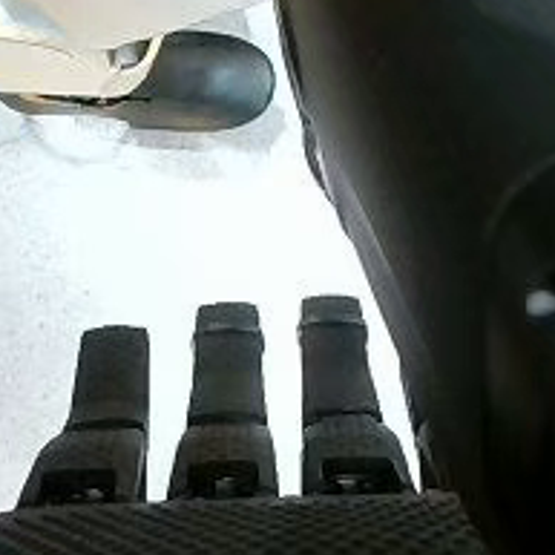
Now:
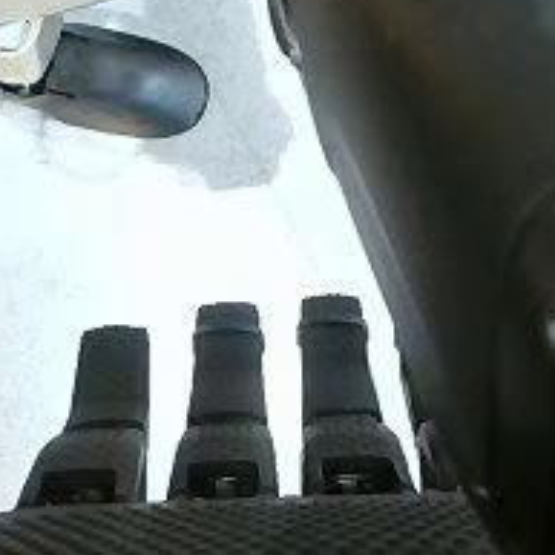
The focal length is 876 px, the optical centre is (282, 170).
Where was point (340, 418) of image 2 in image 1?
on the gripper
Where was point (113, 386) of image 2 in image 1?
on the gripper
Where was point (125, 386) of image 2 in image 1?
on the gripper
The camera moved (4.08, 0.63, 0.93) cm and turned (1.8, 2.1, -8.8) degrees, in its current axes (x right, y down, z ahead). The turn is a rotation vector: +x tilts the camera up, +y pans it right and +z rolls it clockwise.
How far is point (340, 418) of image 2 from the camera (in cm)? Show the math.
Match in image 1: it moves with the camera, so can't triangulate
Estimated depth ≈ 12.0 cm
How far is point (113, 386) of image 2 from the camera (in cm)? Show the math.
Match in image 1: it moves with the camera, so can't triangulate
Estimated depth ≈ 11.6 cm
